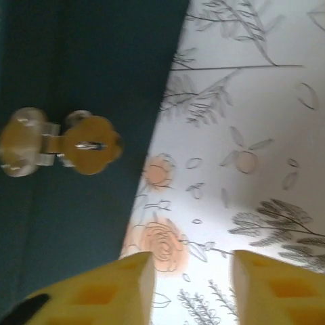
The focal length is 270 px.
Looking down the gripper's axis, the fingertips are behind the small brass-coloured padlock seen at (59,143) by 0.013 m.
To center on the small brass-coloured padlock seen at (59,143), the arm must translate left.
